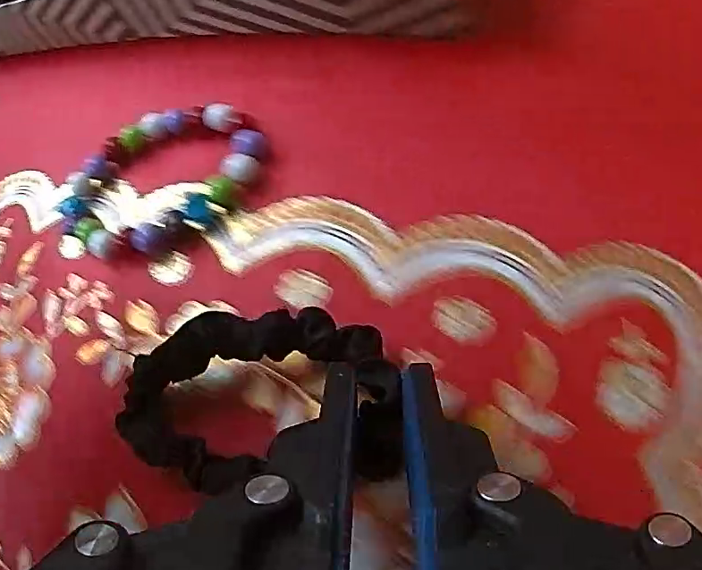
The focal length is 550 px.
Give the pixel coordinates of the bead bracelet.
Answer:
(244,144)

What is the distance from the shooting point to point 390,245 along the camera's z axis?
152 millimetres

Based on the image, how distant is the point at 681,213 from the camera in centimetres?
13.7

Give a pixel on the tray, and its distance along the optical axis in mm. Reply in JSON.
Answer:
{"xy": [229, 1], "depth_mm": 182}

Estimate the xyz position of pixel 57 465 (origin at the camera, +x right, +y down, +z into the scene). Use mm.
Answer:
(-89, 57, 145)

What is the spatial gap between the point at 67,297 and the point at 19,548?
0.086 meters

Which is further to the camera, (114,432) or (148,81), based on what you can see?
(148,81)

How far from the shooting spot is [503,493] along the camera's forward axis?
0.245 feet

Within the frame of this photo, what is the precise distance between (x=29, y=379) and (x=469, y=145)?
161 millimetres

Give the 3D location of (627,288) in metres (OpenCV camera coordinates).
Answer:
(0.073, 0.002, 0.133)

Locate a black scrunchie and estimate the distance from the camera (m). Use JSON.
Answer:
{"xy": [265, 325], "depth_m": 0.136}

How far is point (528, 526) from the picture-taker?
68 millimetres

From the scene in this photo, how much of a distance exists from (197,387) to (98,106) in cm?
13.5

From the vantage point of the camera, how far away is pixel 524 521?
0.225 ft

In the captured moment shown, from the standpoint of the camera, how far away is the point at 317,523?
74mm

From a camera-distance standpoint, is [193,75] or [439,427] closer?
[439,427]

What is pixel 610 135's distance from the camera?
0.499ft

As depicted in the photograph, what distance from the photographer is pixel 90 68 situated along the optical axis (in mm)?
222

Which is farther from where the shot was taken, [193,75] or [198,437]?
[193,75]

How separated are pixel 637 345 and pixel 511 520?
7.8 centimetres
